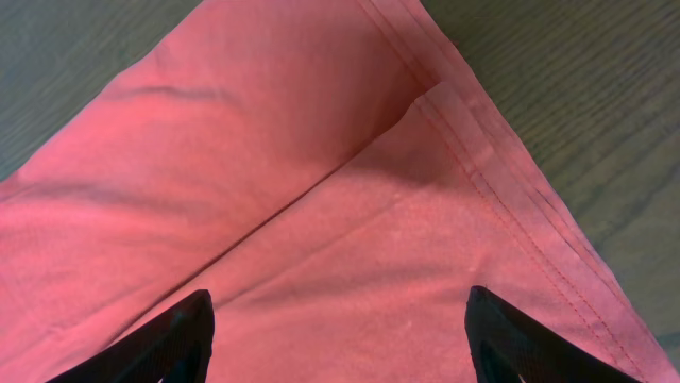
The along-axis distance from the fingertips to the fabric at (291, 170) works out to 129 millimetres.
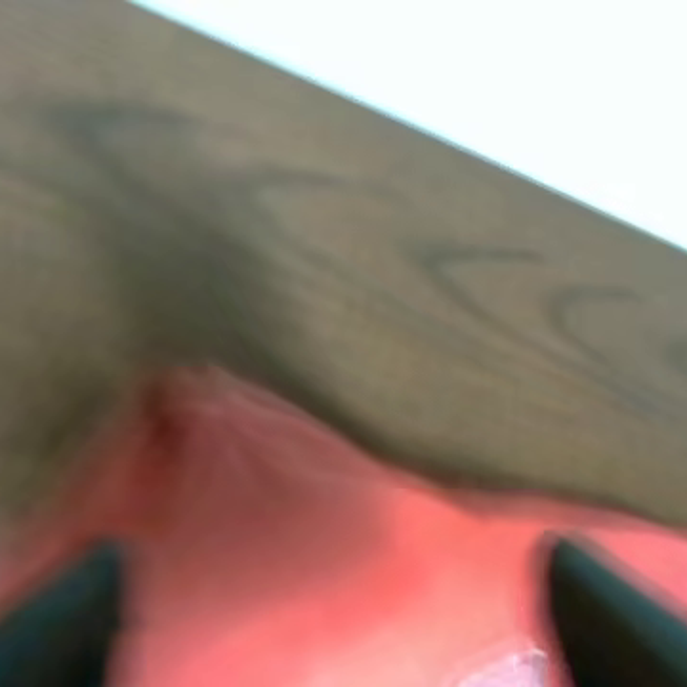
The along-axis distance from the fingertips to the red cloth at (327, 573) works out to 106 millimetres.
